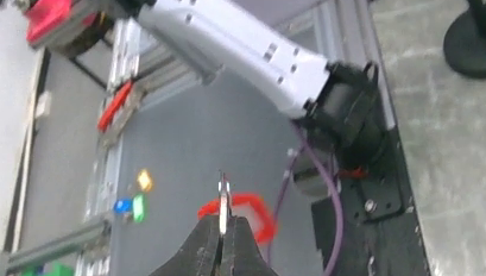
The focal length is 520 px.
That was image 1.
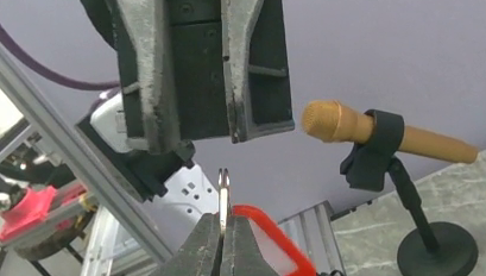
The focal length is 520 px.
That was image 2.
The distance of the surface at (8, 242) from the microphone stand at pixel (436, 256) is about 1.2 meters.
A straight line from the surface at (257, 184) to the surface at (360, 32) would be 0.3 meters long.
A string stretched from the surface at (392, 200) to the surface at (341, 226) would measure 0.1 meters.
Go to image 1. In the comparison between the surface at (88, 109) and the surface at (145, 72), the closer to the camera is the surface at (145, 72).
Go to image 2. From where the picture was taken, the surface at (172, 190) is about 0.6 meters away.
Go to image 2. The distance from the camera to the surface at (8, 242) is 1.4 meters.
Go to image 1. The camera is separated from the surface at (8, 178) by 2.8 meters.
